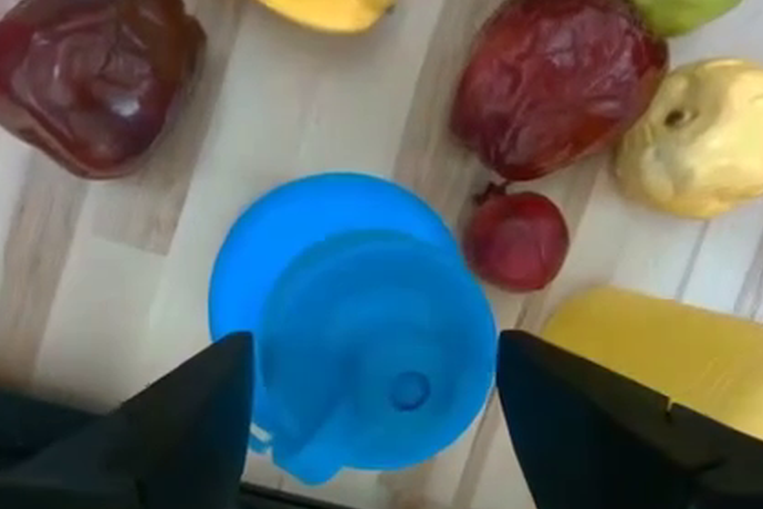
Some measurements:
1. How far off are the gripper fingertips from the blue bottle at <355, 343>? Measure in millimeters.
10 millimetres.
2. Find the left/right offset of the yellow bottle at <736, 384> relative to the tips of the gripper. Measure in millimeters.
Right: 123 millimetres.
3. How far does the hand need to go straight ahead to be even with the small red berry at <517, 238>? Measure in millimeters.
152 millimetres.
4. The dark red wrinkled fruit at <90, 68> — how much sideways and how much up or down to line up? Measure in millimeters.
Left: 94 millimetres, up: 46 millimetres.
5. left or right of the gripper, the small red berry at <517, 238>?
Right.
6. Please estimate the fingertips' distance from the larger dark red fruit at <557, 70>. Measure in millimeters.
174 millimetres.
7. Tell me how much farther the gripper must advance to line up with the dark red wrinkled fruit at <90, 68>. Measure in millimeters.
118 millimetres.
